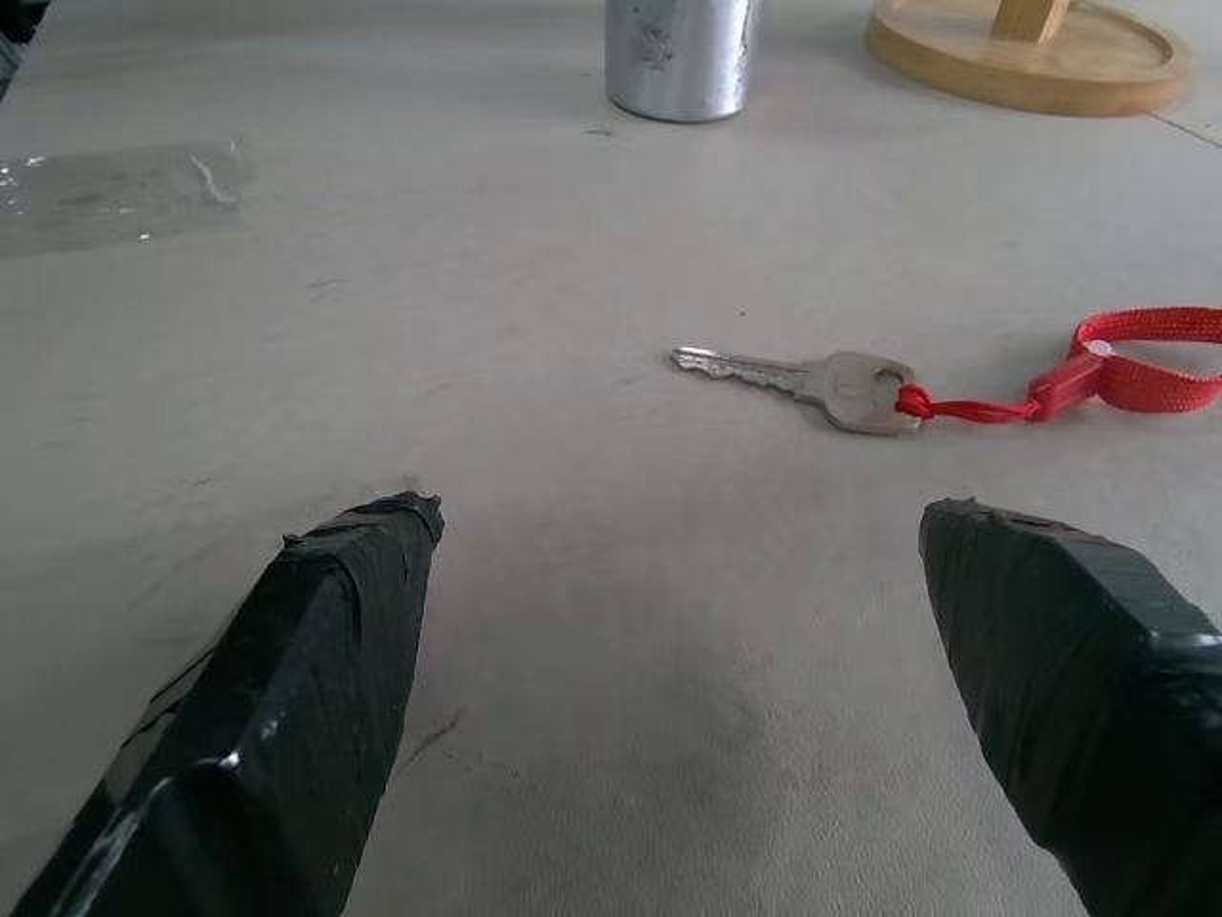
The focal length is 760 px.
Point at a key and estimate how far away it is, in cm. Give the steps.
Location: (812, 379)
Edge pixels: (673, 364), (897, 399)
Apparent span = sqrt((897 - 673)^2 + (399 - 364)^2) = 227 px
Actual span: about 4.8 cm
Distance from the camera = focal length * actual span / apparent span = 760 * 4.8 / 227 = 16.1 cm
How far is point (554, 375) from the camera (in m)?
0.16
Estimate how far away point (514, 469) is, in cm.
14.3
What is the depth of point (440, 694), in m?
0.11
